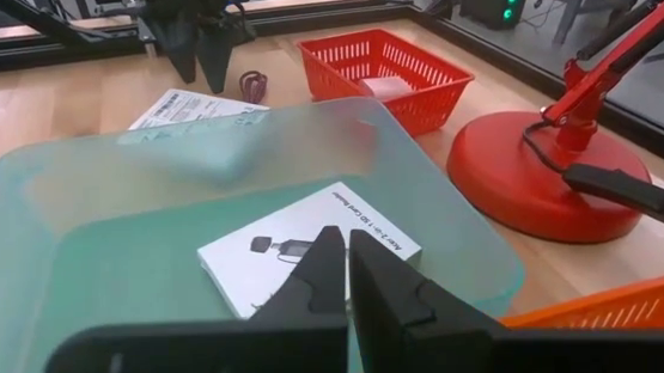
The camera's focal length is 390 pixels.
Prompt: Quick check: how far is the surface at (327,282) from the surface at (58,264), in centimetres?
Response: about 26.0 cm

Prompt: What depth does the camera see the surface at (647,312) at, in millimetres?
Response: about 195 mm

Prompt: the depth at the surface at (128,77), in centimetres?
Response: about 48.1 cm

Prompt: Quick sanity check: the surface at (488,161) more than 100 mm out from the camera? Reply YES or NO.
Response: YES

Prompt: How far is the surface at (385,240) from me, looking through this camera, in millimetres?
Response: about 259 mm

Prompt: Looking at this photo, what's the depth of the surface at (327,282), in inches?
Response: about 2.8 in

